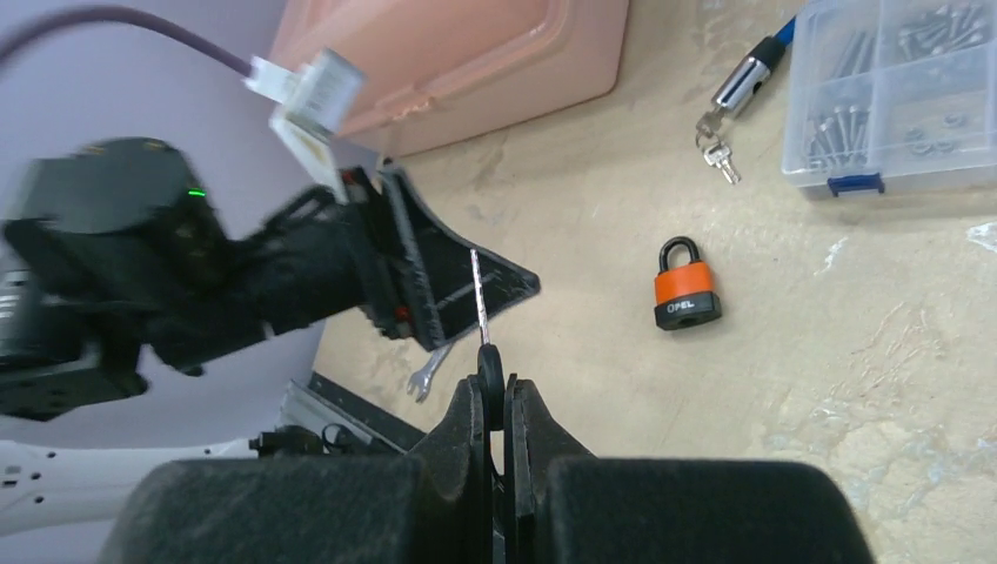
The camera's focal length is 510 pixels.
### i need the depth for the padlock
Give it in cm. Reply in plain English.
By my estimate, the padlock is 37.0 cm from the camera.

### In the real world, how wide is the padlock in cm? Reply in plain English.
A gripper closing on the padlock needs an opening of about 4.0 cm.

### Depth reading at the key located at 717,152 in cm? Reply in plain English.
The depth of the key located at 717,152 is 40.9 cm.

